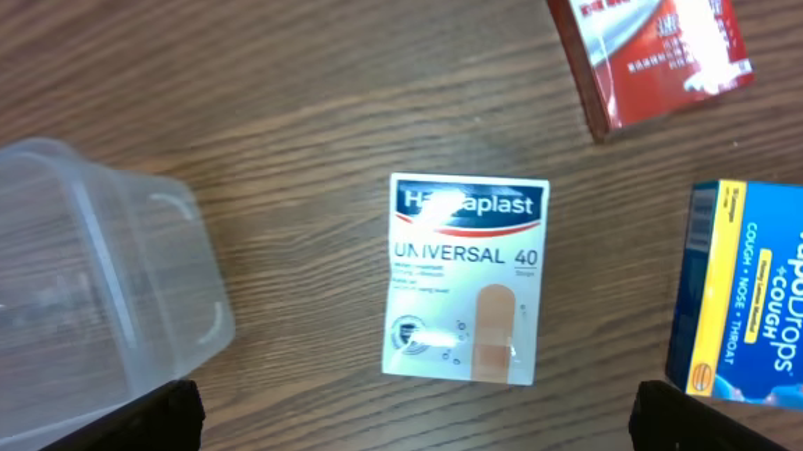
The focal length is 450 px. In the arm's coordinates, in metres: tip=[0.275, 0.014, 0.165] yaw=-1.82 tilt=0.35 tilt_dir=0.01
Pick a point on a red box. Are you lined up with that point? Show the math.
Red box: at (654, 46)
Going straight down, the gripper lands at: (436, 286)
Error right in the image ≈ 0.105 m
Error up in the image ≈ 0.119 m
Image right, in the arm's axes = (cos(yaw), sin(yaw)) = (cos(-1.82), sin(-1.82)) = (-0.247, -0.969)
Image up, in the arm's axes = (-sin(yaw), cos(yaw)) = (0.969, -0.247)
Move = error right · image right + error up · image up = 0.105 · (-0.247, -0.969) + 0.119 · (0.969, -0.247) = (0.089, -0.131) m
Target = tip + move = (0.275, 0.014) + (0.089, -0.131) = (0.364, -0.117) m
Length of the move = √(0.089² + (-0.131)²) = 0.158 m
Lined up (within 0.02 m)? 0.158 ≥ 0.02, so no
